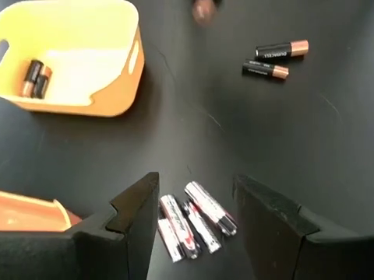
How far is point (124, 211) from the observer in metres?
0.068

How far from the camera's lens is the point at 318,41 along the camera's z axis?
0.919ft

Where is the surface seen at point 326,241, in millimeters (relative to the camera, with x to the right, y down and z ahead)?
(30, 22, 55)

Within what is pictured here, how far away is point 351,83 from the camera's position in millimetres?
255

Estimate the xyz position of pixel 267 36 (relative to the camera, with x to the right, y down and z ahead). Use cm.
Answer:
(9.0, -11.7, 29.0)

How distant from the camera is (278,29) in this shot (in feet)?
0.961

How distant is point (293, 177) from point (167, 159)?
11.5 centimetres

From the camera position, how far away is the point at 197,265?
0.206m

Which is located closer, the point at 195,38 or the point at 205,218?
the point at 205,218

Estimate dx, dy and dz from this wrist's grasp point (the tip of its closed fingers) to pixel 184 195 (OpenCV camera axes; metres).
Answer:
(-0.007, 0.030, 0.119)

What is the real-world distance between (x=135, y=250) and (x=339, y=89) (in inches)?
10.27

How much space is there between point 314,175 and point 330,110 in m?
0.068

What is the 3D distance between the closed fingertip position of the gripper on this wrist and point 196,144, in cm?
13.6

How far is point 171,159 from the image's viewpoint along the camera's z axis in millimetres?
242

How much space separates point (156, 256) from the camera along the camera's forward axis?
0.690 feet

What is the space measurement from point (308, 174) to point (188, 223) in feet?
0.368

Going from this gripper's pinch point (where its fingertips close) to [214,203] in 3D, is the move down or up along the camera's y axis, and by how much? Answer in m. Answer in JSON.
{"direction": "down", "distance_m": 0.035}

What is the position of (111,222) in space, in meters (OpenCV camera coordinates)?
(-0.019, 0.021, 0.062)

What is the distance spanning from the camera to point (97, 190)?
23.7 centimetres

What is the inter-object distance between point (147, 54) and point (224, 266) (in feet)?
0.777

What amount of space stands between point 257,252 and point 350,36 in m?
0.291

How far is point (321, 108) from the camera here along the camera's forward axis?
0.811ft

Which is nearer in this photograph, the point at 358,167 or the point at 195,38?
the point at 358,167

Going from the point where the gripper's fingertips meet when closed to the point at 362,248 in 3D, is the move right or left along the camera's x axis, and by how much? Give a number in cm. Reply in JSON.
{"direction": "right", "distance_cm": 2.5}
